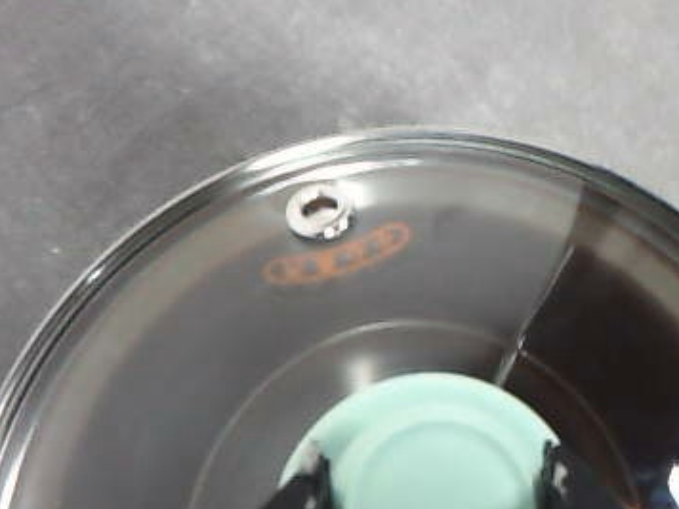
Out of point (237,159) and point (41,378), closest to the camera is point (41,378).
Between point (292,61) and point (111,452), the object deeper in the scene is point (292,61).
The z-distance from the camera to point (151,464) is seven inches.
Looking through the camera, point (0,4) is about fifteen inches away.
